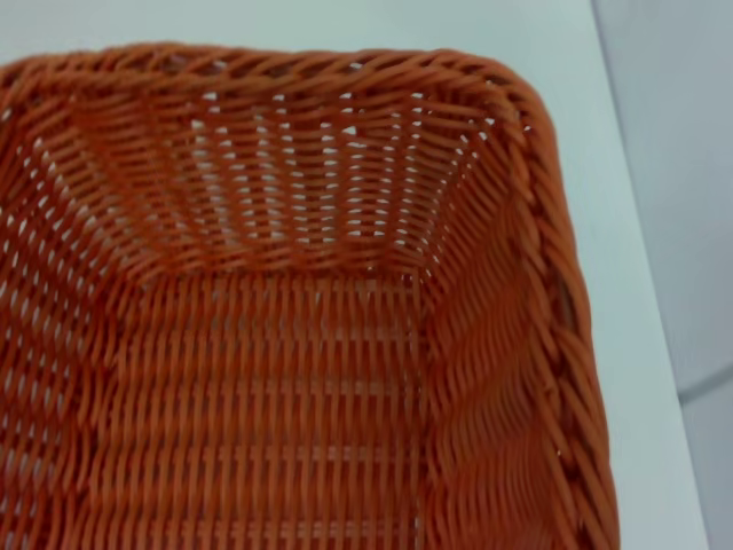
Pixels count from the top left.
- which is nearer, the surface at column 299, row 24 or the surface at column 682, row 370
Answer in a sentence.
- Between the surface at column 299, row 24 and the surface at column 682, row 370, the one closer to the camera is the surface at column 682, row 370.
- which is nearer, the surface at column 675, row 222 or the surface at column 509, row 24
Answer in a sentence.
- Between the surface at column 675, row 222 and the surface at column 509, row 24, the one closer to the camera is the surface at column 675, row 222.
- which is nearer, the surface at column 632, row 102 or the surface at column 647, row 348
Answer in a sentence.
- Between the surface at column 632, row 102 and the surface at column 647, row 348, the one closer to the camera is the surface at column 647, row 348.
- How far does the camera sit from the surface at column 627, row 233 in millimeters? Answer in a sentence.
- By my estimate, the surface at column 627, row 233 is 409mm from the camera.
